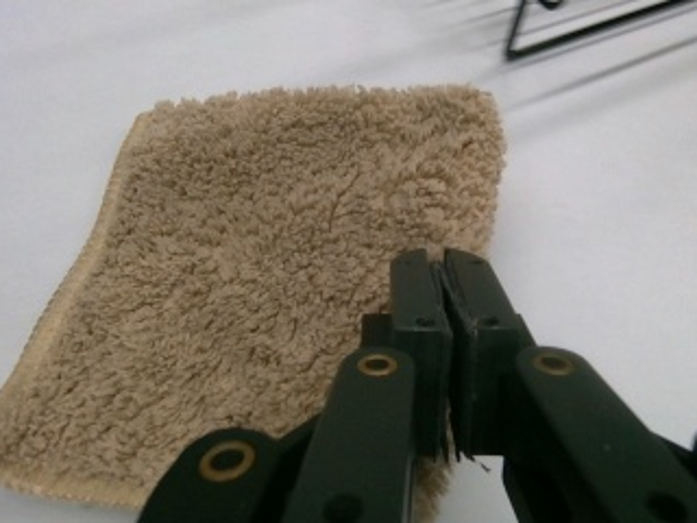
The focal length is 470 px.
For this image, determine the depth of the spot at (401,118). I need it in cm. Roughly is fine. 16 cm
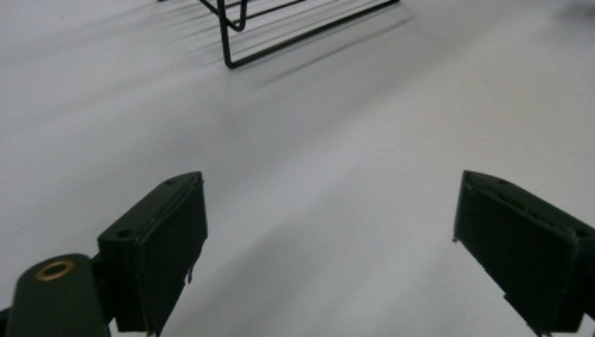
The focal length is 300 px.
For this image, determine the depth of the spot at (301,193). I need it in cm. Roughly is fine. 16 cm
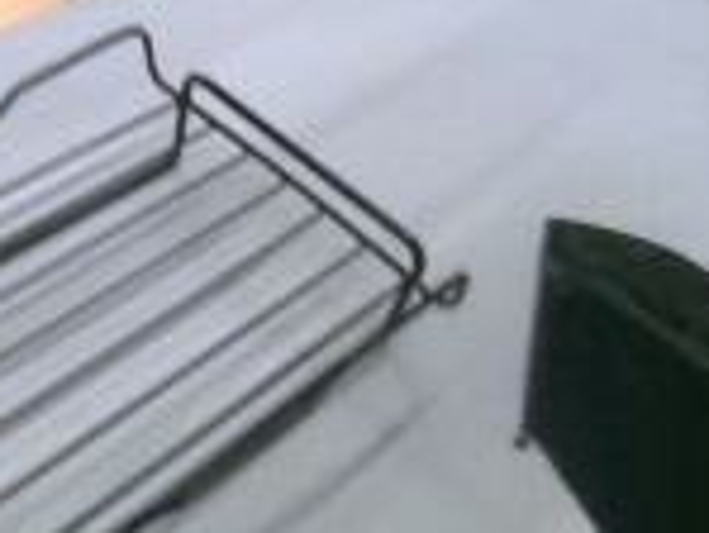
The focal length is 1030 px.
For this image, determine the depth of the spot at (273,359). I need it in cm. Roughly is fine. 34 cm
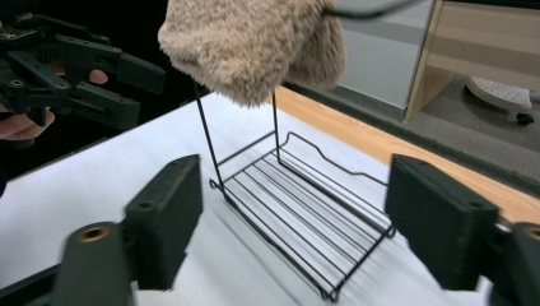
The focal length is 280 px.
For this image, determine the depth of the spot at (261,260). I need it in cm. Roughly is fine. 32 cm
